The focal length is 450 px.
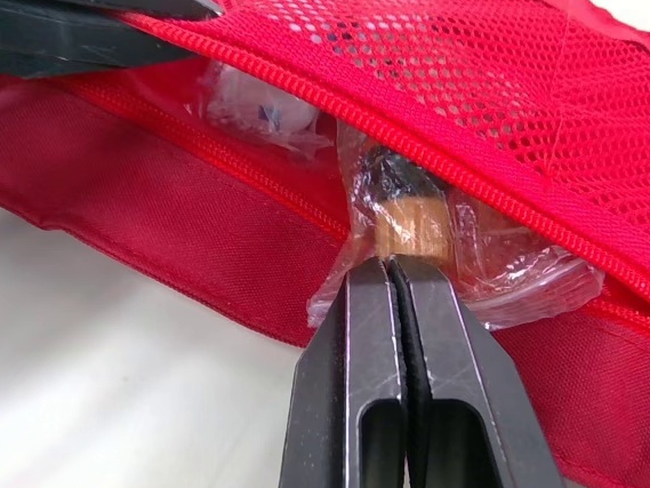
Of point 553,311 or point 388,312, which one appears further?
point 553,311

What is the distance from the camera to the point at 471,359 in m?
0.061

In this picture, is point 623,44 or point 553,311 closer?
point 553,311

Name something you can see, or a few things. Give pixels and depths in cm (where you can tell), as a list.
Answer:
- red pouch (566, 100): 12.8 cm
- smaller clear packet (257, 109)
- clear-wrapped packet (423, 230)

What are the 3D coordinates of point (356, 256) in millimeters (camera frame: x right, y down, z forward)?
(7, 3, 104)

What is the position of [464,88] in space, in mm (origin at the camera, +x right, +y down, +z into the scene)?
(34, -38, 107)

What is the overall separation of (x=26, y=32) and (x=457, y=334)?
0.099m

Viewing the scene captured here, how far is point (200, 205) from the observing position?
13.1 cm

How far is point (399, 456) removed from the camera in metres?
0.062

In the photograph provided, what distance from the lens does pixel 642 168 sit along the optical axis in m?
0.121

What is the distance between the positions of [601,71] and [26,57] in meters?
0.157

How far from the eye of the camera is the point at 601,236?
0.289 feet

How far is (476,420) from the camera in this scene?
5.6cm

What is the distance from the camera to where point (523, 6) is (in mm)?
146

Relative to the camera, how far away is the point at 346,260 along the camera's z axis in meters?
0.106

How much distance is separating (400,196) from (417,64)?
0.033 m

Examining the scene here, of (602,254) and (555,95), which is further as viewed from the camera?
(555,95)

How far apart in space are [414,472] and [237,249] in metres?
0.081
